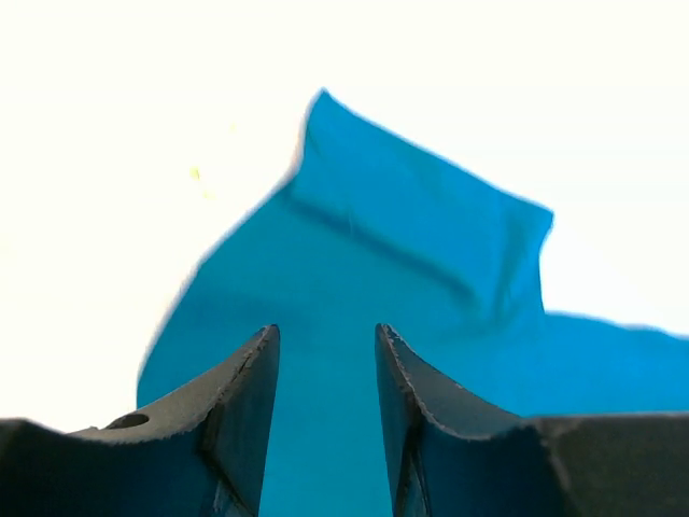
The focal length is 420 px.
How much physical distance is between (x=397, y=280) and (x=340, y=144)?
0.084 m

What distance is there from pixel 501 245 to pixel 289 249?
0.133 m

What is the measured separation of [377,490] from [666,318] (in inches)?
9.73

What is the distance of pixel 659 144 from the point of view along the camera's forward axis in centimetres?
30.3

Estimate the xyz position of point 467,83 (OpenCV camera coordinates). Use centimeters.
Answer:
(7.2, -11.0, 25.7)

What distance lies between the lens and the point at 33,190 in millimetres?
194

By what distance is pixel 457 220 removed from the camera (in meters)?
0.254

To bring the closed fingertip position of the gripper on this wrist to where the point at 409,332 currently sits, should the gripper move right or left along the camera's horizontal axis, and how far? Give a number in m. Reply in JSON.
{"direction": "right", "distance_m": 0.043}

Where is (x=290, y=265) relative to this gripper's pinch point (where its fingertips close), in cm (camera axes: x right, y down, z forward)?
(-2.5, -2.3, 7.9)

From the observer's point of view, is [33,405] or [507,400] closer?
[33,405]

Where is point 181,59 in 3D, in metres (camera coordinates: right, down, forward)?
(-0.086, -0.102, 0.211)

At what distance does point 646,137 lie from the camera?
0.981 feet

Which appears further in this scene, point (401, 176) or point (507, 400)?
point (507, 400)

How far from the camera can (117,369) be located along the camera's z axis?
20.6 centimetres

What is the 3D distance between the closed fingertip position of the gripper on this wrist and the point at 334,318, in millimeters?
87

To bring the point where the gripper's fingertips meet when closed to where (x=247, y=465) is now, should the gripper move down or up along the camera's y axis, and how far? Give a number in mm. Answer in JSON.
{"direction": "down", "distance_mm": 23}

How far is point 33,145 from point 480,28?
0.835 ft

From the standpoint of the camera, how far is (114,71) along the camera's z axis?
0.664 feet

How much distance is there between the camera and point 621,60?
291 mm

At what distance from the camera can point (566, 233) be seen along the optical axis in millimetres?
281

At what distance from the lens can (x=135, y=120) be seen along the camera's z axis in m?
0.206

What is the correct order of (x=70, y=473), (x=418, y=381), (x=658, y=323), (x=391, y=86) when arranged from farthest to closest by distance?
(x=658, y=323), (x=391, y=86), (x=418, y=381), (x=70, y=473)

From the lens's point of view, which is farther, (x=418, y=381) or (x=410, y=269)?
(x=410, y=269)

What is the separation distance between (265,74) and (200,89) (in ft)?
0.113

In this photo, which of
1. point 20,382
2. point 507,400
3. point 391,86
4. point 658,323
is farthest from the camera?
point 658,323

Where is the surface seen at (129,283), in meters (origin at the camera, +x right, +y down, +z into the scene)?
(-0.110, 0.011, 0.207)
